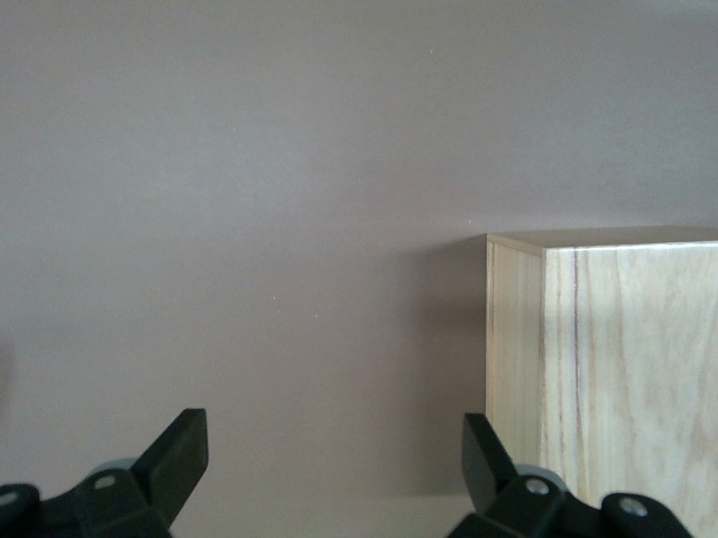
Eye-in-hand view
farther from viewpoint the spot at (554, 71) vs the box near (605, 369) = The spot at (554, 71)
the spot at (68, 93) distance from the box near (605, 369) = 741mm
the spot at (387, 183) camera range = 602mm
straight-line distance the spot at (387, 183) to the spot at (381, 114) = 92mm
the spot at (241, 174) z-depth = 602mm
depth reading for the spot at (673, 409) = 426mm
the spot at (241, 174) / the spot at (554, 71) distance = 446mm
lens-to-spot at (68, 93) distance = 588mm
